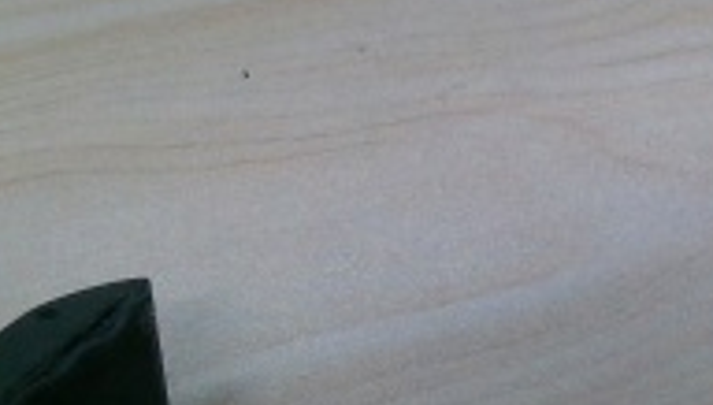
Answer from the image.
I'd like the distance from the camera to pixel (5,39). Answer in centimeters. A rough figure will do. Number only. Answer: 14
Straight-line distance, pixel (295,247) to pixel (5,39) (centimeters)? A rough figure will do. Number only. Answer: 6
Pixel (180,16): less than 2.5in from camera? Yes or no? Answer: No
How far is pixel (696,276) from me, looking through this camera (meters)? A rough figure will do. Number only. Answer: 0.10
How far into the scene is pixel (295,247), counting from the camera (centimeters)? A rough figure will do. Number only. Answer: 11
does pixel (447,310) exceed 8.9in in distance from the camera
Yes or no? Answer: No
